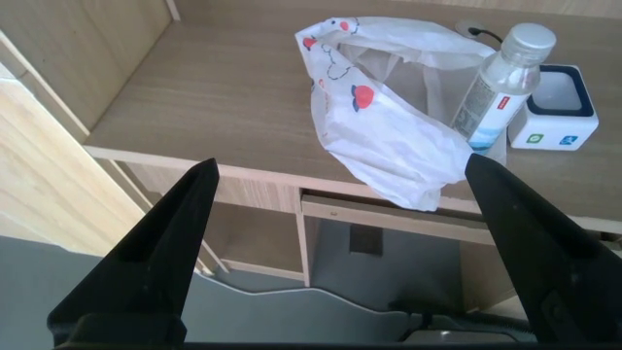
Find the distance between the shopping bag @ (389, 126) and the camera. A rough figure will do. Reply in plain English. In this image, the depth of the shopping bag @ (389, 126) is roughly 35 centimetres.
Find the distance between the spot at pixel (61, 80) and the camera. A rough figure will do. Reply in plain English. In this image, the depth of the spot at pixel (61, 80) is roughly 42 centimetres.
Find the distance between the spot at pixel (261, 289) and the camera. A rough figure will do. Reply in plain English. In this image, the depth of the spot at pixel (261, 289) is roughly 103 centimetres.
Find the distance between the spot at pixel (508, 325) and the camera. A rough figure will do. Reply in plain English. In this image, the depth of the spot at pixel (508, 325) is roughly 92 centimetres.
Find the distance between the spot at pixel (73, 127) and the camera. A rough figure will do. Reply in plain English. In this image, the depth of the spot at pixel (73, 127) is roughly 46 centimetres.
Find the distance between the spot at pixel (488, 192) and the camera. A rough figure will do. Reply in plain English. In this image, the depth of the spot at pixel (488, 192) is roughly 11 centimetres.
